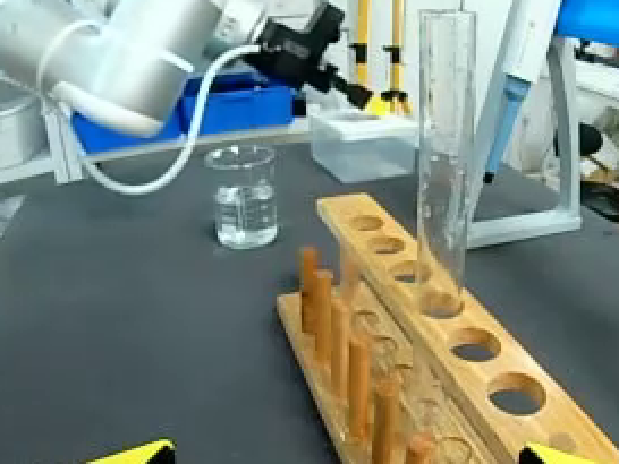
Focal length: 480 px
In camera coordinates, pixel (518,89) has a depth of 32.9 centimetres.
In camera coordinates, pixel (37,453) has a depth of 23.1 centimetres.
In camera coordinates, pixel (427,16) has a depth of 14.7 centimetres.
